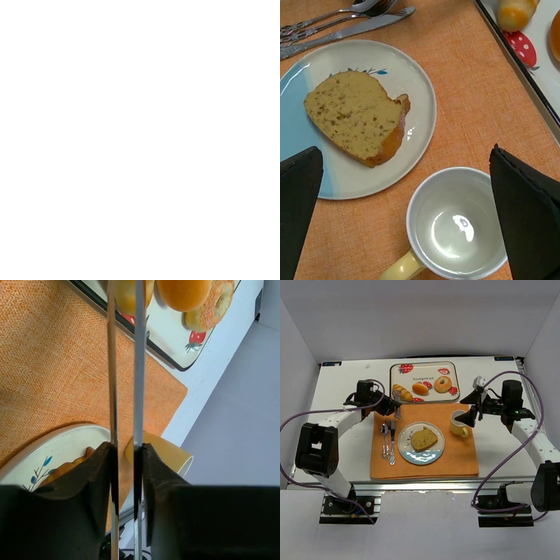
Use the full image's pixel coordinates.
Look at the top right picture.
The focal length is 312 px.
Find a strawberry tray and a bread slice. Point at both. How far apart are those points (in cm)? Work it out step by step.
Strawberry tray: at (538, 100), depth ≈ 38.0 cm
Bread slice: at (355, 114), depth ≈ 34.8 cm
Difference across the image ≈ 21.7 cm
Depth difference = 38.0 − 34.8 = 3.2 cm
Total distance = √(difference across the image² + depth difference²) = √(21.7² + 3.2²) = 21.9 cm
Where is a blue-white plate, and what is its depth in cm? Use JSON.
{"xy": [288, 124], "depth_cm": 37.5}
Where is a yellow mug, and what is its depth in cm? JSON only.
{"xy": [458, 223], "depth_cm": 31.2}
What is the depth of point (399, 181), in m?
0.341
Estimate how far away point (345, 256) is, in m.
0.311
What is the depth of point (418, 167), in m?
0.347
